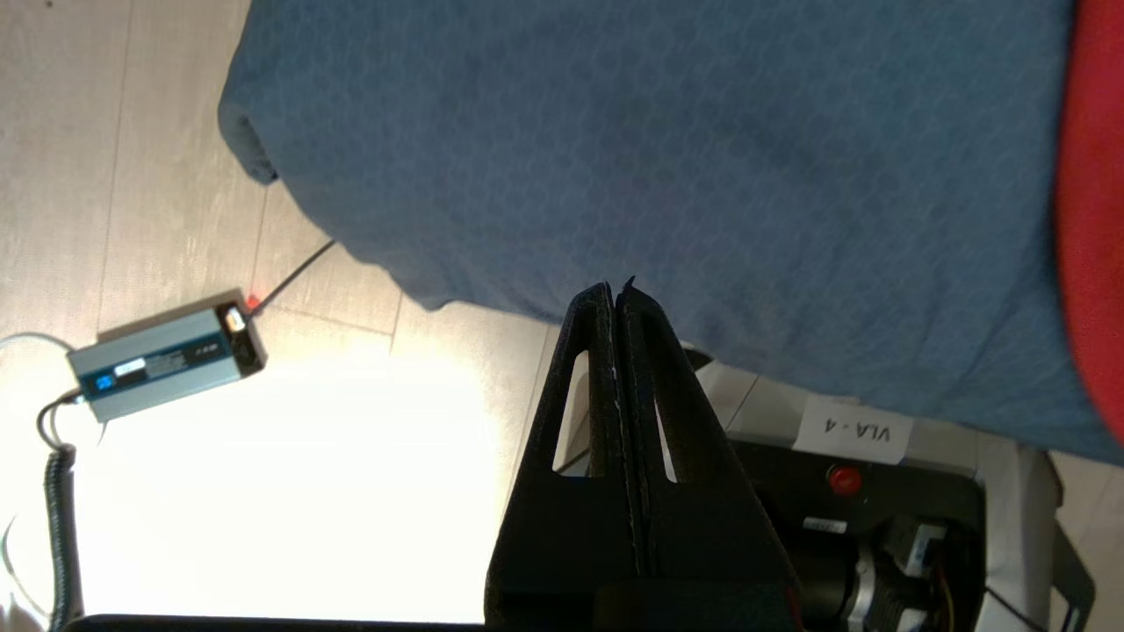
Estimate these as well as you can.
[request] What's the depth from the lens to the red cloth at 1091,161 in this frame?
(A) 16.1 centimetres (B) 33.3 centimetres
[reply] (A)
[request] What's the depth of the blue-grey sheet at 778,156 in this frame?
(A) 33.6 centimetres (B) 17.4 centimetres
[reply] (B)
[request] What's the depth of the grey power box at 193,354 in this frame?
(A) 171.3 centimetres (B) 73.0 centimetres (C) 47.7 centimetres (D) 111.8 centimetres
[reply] (B)
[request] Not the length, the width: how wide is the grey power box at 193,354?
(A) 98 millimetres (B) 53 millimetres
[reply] (A)
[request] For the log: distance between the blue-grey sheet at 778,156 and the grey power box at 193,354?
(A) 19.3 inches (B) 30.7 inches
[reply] (B)
